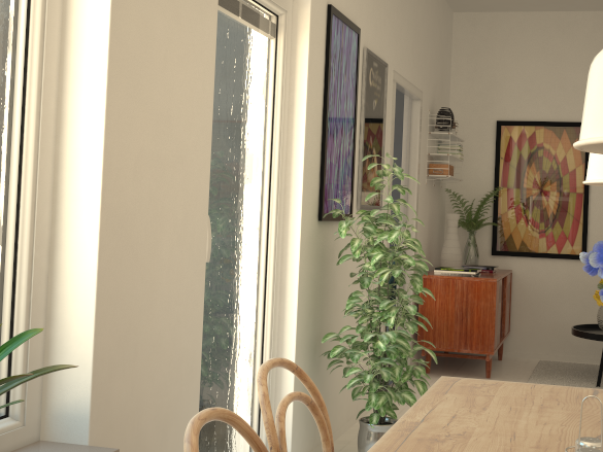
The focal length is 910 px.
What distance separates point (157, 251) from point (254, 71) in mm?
1217

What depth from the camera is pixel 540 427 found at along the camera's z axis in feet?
5.61

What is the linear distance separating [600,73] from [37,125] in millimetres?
1806

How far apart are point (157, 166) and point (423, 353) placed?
4.17 metres

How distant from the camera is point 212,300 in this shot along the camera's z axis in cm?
340

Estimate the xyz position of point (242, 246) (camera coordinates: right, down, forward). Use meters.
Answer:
(-0.23, 0.08, 3.65)

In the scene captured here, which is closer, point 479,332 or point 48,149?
point 48,149

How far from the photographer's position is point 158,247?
8.88 ft

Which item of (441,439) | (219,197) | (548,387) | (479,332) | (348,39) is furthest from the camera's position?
(479,332)

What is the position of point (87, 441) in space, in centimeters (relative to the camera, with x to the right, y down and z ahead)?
(-54, 55, 240)

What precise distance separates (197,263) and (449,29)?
5.15 m

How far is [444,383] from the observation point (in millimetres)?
2137

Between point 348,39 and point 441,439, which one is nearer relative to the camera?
point 441,439

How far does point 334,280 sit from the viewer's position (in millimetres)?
4509

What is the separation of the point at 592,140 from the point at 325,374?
370cm

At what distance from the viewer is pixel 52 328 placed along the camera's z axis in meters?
2.43

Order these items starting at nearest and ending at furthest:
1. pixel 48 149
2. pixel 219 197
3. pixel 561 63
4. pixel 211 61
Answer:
pixel 48 149
pixel 211 61
pixel 219 197
pixel 561 63

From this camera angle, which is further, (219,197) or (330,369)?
(330,369)

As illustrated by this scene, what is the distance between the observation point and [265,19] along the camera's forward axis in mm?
3766

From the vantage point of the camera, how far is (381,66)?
17.0 ft

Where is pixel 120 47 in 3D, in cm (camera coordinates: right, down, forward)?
(-48, -47, 244)

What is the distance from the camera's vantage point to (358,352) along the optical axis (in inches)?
160

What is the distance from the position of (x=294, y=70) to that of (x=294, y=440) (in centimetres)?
161
